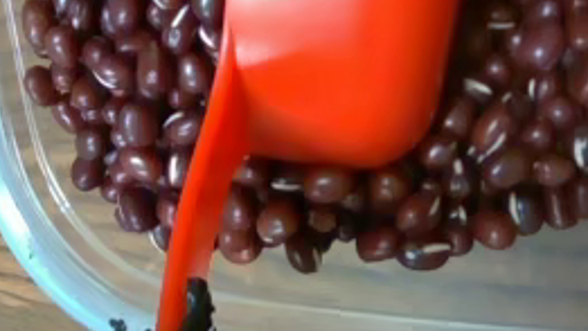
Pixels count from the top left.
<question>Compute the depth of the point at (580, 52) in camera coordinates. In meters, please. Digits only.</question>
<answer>0.120</answer>
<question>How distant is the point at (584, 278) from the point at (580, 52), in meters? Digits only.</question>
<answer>0.059</answer>
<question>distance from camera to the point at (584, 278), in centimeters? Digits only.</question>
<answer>16.1</answer>
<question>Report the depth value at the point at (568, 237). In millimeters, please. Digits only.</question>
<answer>160</answer>
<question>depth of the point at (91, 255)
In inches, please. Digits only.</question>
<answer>5.0</answer>
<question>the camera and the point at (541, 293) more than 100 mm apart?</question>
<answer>yes</answer>
